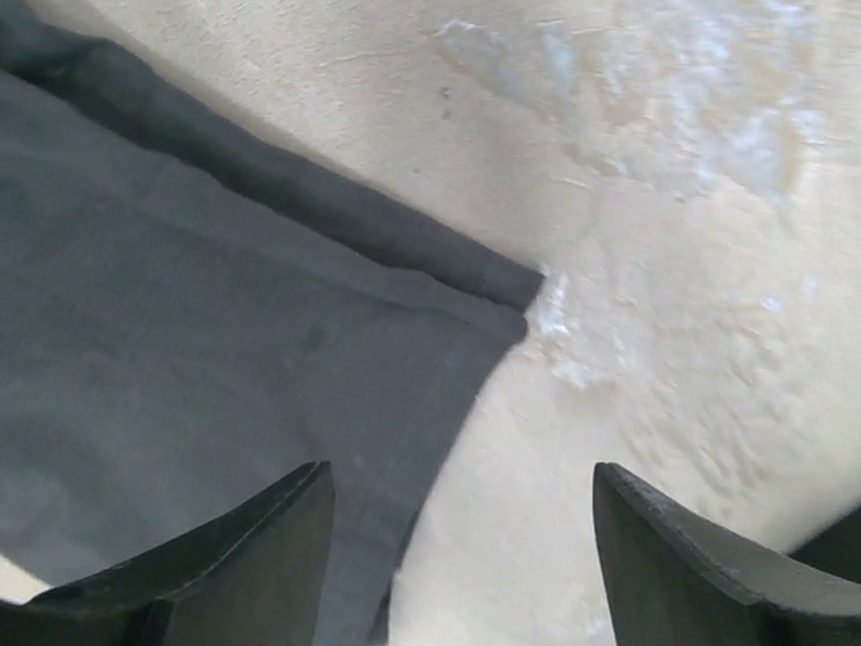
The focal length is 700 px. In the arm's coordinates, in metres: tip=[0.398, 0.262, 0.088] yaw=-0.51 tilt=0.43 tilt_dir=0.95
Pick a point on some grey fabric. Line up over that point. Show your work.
Grey fabric: pixel (119, 315)
Going straight down, the gripper lands at: (448, 341)
Error right in the picture ≈ -0.102 m
Error up in the picture ≈ 0.010 m
Picture right, in the arm's axes = (cos(yaw), sin(yaw)) = (cos(-0.51), sin(-0.51)) = (0.873, -0.488)
Picture up, in the arm's axes = (-sin(yaw), cos(yaw)) = (0.488, 0.873)
Move = error right × picture right + error up × picture up = -0.102 × (0.873, -0.488) + 0.010 × (0.488, 0.873) = (-0.084, 0.059) m
Target = tip + move = (0.398, 0.262) + (-0.084, 0.059) = (0.314, 0.321) m
Distance to move = √((-0.084)² + 0.059²) = 0.103 m
Lined up before the move (within 0.02 m)? 0.103 ≥ 0.02, so no
